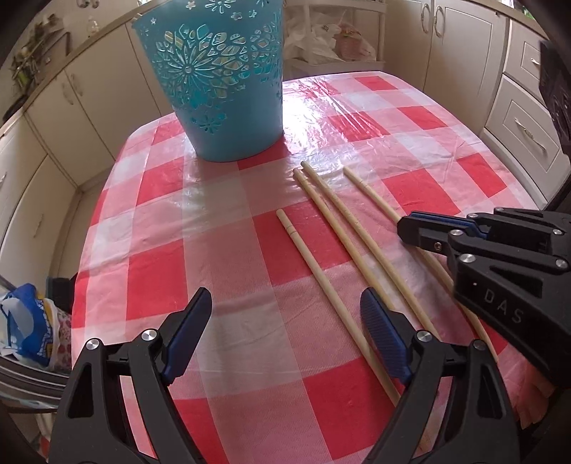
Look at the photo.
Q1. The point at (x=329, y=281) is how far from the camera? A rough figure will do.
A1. 128 millimeters

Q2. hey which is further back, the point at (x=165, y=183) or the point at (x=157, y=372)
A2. the point at (x=165, y=183)

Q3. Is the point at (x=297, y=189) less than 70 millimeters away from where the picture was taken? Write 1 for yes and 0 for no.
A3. 0

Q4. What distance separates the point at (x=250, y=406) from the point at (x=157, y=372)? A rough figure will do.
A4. 64 millimeters

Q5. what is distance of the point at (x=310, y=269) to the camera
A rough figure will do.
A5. 133 millimeters

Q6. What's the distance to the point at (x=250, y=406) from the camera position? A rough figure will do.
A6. 90 millimeters

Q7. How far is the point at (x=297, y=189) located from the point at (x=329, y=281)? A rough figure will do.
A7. 78 millimeters

